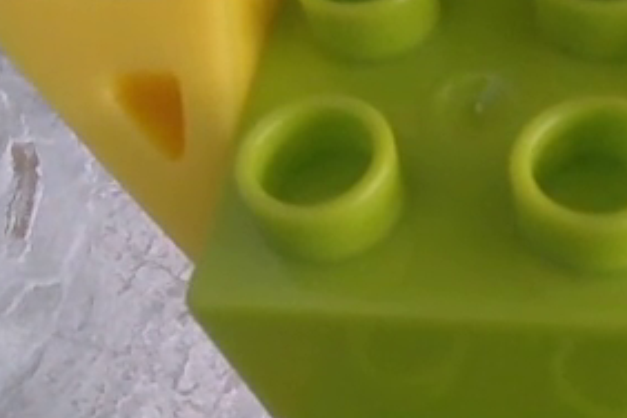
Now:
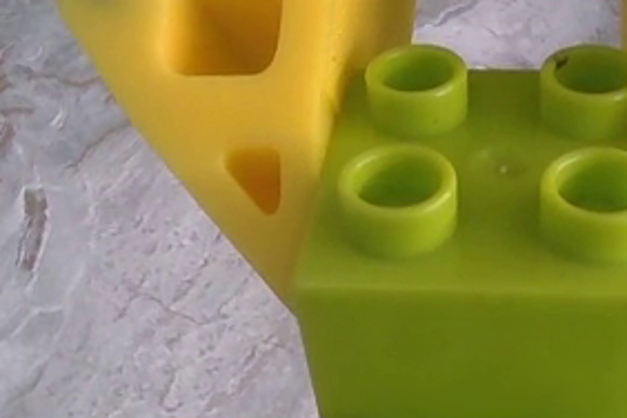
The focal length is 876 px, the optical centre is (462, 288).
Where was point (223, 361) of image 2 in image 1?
hidden
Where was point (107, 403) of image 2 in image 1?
[116, 388]
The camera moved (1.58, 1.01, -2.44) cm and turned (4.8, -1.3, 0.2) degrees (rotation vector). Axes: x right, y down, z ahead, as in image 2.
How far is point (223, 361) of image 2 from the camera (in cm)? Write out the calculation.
Match in image 1: hidden, so can't triangulate
Estimated depth ≈ 24.1 cm
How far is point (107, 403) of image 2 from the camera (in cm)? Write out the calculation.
Match in image 1: (116, 388)
Lens distortion: small
Corrected for the turn = (116, 388) rotated by (-4.8, 1.3, -0.2) degrees = (135, 463)
Parallax in y = 463 - 403 = 60 px
Pixels from centre = 463 - 288 = 175 px
Depth = (focal length · move down - pixels from centre · move ahead) / parallax = (876 · 1.01 - 175 · (-2.44)) / 60 = (884.76 - (-427)) / 60 = 1311.76 / 60 = 21.9 cm
